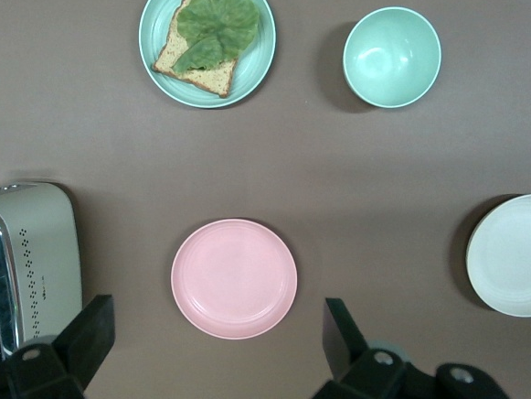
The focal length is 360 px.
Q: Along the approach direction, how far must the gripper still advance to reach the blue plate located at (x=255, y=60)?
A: The blue plate located at (x=255, y=60) is 15.0 in ahead.
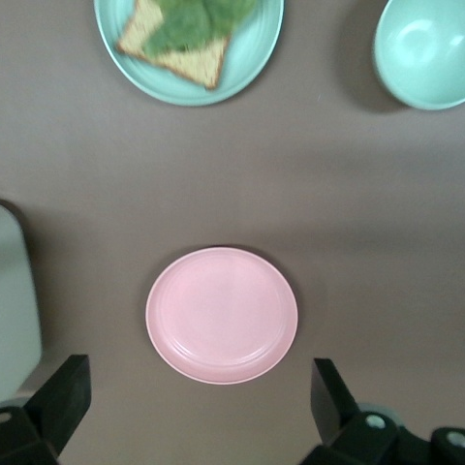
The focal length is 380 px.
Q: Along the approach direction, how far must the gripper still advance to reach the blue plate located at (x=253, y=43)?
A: The blue plate located at (x=253, y=43) is 10.7 in ahead.
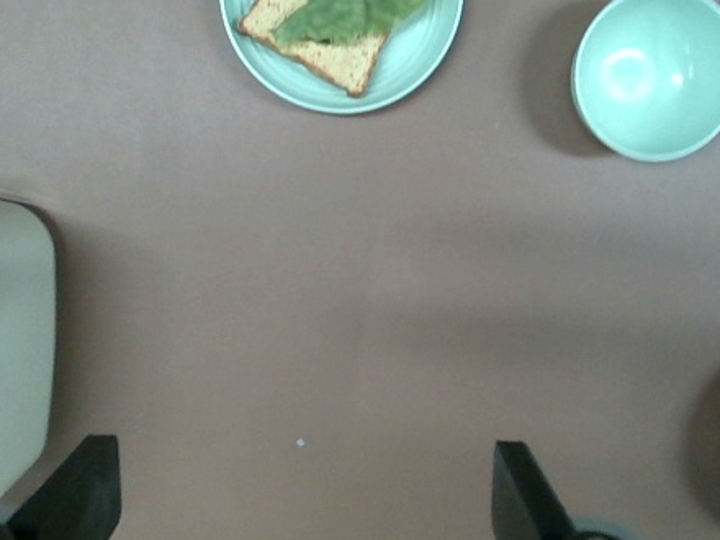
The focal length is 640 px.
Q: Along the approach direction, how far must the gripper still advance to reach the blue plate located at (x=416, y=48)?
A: The blue plate located at (x=416, y=48) is 15.2 in ahead.
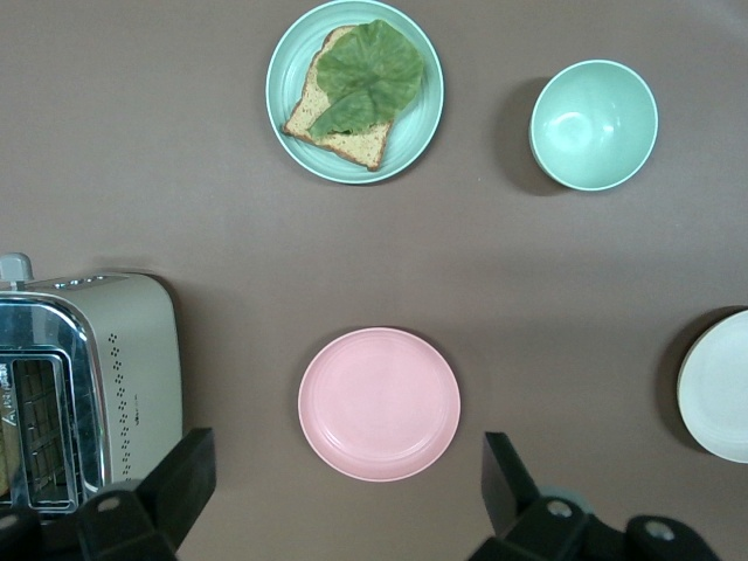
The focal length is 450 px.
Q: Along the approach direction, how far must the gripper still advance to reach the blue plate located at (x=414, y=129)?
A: The blue plate located at (x=414, y=129) is 14.7 in ahead.
